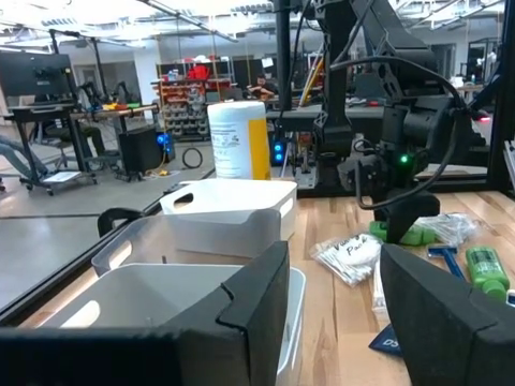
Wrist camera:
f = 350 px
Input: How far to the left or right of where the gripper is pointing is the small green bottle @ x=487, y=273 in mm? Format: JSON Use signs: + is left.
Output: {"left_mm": -182}
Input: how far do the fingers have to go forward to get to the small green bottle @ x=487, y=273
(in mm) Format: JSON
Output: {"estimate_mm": 216}
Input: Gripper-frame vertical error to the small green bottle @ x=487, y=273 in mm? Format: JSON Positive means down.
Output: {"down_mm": 144}
